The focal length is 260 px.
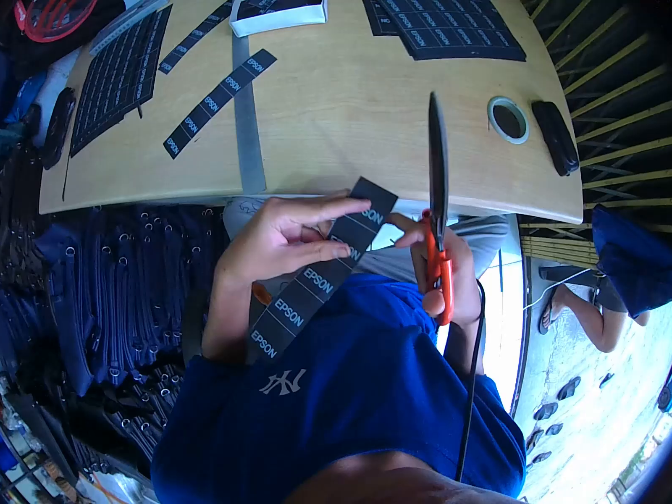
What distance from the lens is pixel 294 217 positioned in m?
0.214

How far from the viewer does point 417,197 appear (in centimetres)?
27.0

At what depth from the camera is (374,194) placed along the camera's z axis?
0.716 feet

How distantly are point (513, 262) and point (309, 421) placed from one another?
115.5 centimetres

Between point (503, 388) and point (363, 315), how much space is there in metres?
1.210

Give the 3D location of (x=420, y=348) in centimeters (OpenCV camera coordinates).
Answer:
(11.7, 13.0, 32.1)

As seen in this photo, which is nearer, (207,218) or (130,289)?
(130,289)

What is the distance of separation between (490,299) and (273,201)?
1109 millimetres

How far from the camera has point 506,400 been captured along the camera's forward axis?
3.365 ft

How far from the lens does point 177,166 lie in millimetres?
286

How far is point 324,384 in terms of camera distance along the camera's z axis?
22.5 cm

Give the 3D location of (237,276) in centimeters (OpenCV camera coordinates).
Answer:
(-9.2, 2.3, 22.9)

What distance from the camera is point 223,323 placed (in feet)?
0.918

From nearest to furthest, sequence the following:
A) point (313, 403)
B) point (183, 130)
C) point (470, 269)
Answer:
point (313, 403) < point (470, 269) < point (183, 130)

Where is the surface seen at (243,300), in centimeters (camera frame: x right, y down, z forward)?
(-10.3, 5.5, 27.2)

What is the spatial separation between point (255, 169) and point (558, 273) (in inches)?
53.64

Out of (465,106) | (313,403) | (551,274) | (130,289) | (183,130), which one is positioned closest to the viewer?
(313,403)

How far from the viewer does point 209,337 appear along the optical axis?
0.296 meters

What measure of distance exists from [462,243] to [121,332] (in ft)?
2.285

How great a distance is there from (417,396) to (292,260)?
0.181 metres

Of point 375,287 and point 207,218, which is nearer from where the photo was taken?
point 375,287

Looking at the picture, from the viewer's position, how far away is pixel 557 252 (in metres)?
0.704

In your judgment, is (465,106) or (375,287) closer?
(465,106)
